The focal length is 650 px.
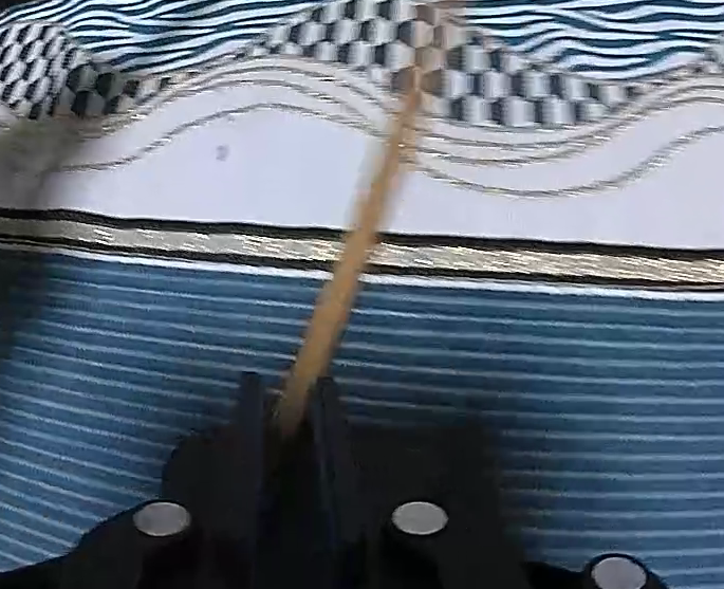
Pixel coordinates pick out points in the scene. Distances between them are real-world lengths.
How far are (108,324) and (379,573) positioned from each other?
0.333ft

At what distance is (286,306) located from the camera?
0.474ft

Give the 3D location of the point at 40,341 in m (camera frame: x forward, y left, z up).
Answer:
(0.148, 0.079, -0.013)

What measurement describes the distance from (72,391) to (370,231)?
8.0 cm

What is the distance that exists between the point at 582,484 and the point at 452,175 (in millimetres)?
76

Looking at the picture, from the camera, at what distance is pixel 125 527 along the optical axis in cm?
7.2

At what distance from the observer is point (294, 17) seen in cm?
17.4

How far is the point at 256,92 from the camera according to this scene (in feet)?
0.544

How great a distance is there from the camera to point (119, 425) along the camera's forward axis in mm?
139

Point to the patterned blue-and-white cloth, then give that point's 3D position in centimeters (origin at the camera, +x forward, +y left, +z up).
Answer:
(703, 359), at (12.9, -7.5, -1.5)

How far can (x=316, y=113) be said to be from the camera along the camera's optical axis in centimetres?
16.1

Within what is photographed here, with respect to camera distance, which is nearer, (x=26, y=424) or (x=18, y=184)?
(x=26, y=424)

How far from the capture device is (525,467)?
0.127 meters

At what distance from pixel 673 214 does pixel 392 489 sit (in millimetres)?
98

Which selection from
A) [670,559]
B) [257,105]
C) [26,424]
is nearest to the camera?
[670,559]

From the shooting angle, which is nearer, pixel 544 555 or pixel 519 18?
pixel 544 555

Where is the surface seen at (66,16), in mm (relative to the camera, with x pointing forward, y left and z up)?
(187, 98, 92)

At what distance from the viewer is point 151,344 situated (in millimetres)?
145
